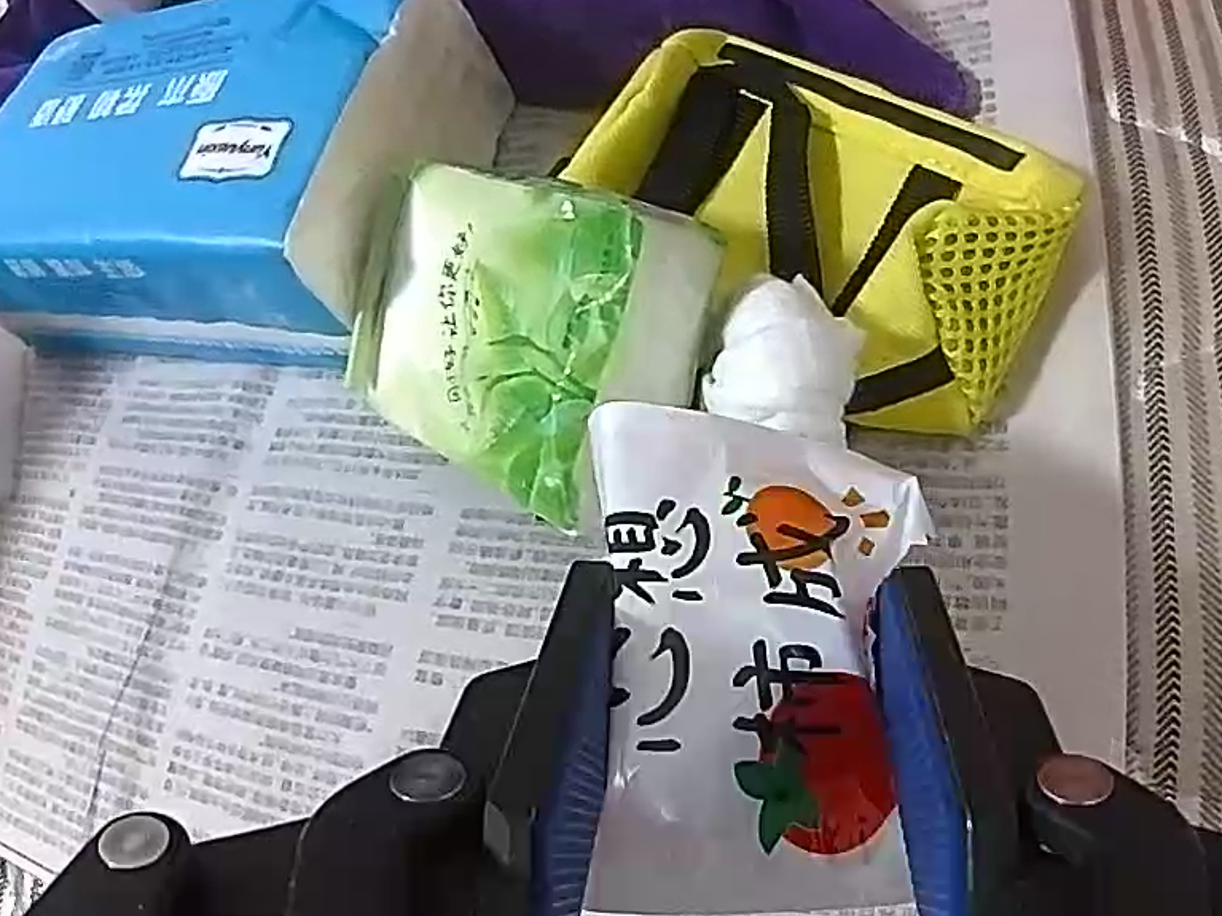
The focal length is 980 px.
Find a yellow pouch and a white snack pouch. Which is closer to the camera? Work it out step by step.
Yellow pouch: pixel (931, 227), depth ≈ 17.6 cm
White snack pouch: pixel (752, 542), depth ≈ 11.7 cm
Compare the depths: 11.7 < 17.6
Closer to the camera: white snack pouch
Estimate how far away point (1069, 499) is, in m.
0.175
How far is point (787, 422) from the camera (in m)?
0.154
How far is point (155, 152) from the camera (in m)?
0.189
